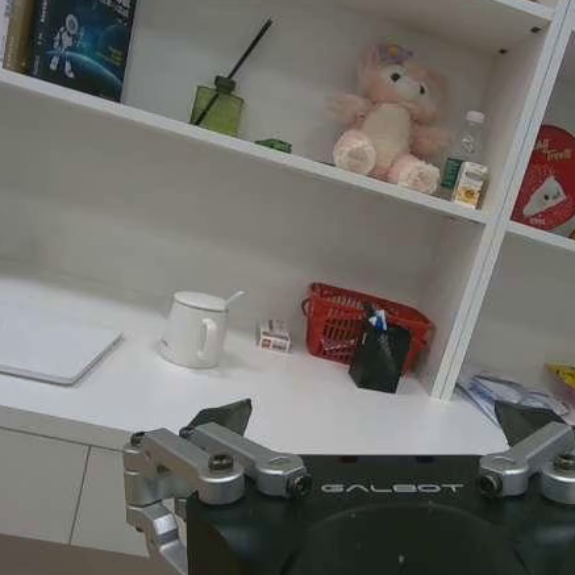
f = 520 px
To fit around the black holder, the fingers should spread 3.4in.
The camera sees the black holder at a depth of 34.8in.
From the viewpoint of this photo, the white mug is 29.4in away.
